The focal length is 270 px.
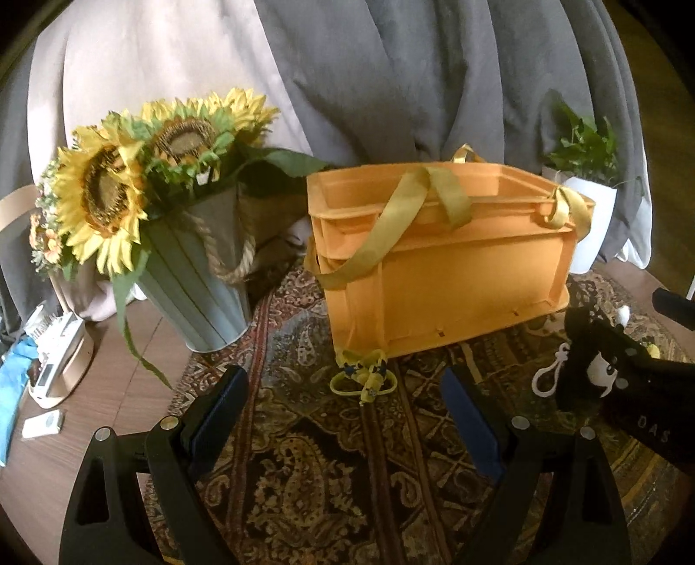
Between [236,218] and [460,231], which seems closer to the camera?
[460,231]

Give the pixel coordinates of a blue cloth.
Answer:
(12, 390)

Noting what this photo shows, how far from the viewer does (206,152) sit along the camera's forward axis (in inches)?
5.05

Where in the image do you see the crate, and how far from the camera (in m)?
(442, 277), 0.205 m

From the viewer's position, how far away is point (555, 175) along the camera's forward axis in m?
0.26

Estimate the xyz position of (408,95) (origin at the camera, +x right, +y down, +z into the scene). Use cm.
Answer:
(9.2, -28.5, 29.5)

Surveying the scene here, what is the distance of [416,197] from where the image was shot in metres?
0.15

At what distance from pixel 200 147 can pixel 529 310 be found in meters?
0.34

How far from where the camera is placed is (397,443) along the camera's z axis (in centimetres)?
17.3

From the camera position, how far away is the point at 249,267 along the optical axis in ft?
0.85

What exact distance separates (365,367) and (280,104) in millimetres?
384

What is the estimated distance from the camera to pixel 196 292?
22.3 centimetres

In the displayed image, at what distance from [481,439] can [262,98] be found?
0.30 metres

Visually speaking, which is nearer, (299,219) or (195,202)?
(195,202)

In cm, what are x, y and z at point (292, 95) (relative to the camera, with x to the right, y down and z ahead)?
(-8.3, -31.7, 33.1)

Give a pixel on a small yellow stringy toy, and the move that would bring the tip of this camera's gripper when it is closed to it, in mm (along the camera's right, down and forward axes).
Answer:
(365,375), offset (17, 29, 74)

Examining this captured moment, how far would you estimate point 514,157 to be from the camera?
39.6cm

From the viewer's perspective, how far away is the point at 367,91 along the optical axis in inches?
10.93

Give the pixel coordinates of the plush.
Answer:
[595,369]

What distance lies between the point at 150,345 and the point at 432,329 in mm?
358
